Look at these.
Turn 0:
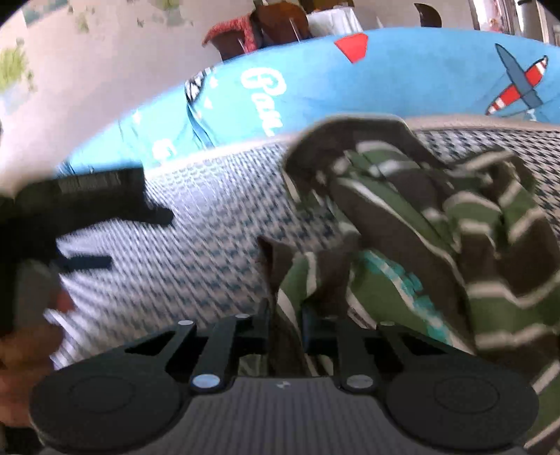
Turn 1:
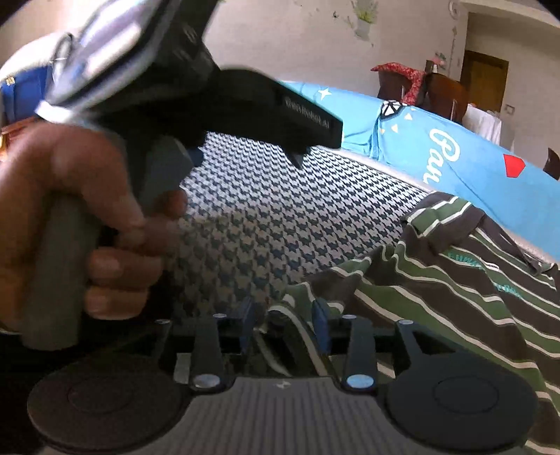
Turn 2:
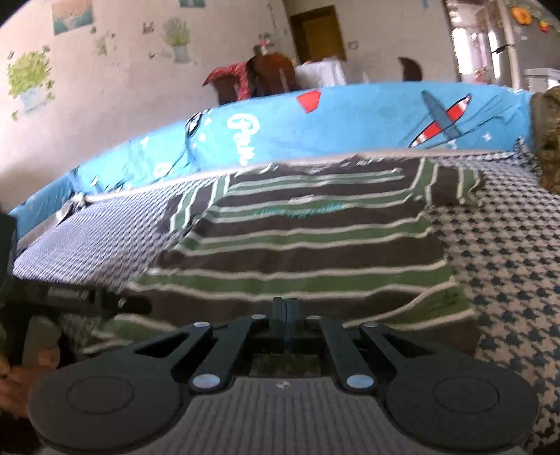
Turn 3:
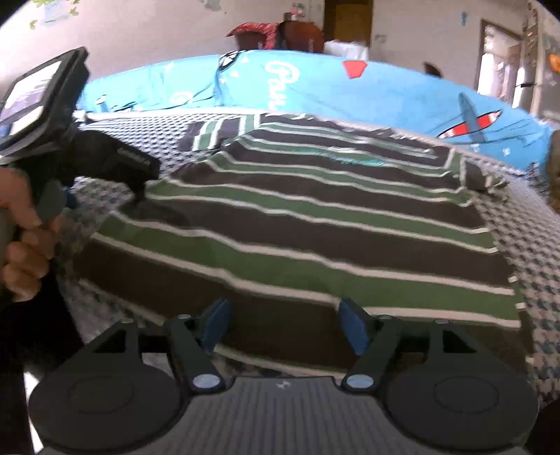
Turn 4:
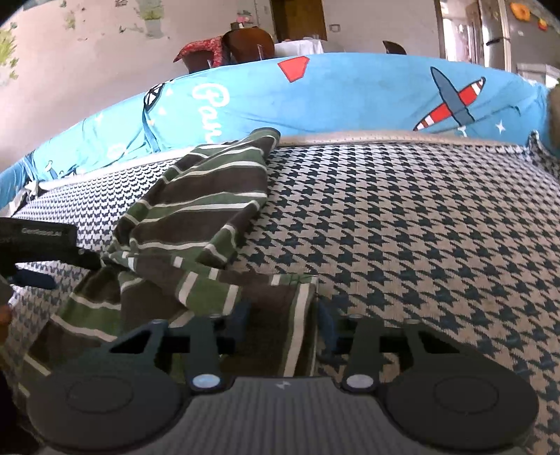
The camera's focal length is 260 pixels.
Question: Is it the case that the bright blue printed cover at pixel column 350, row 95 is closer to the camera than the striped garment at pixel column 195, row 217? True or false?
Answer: false

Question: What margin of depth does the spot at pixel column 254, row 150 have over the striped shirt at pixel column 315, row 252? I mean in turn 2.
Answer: 34.0 cm

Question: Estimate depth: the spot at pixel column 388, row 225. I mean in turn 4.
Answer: 23.5 cm

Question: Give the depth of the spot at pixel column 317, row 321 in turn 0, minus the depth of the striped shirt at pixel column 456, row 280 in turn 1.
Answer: -16.6 cm

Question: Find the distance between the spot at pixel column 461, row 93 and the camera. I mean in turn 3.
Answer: 45.0 cm

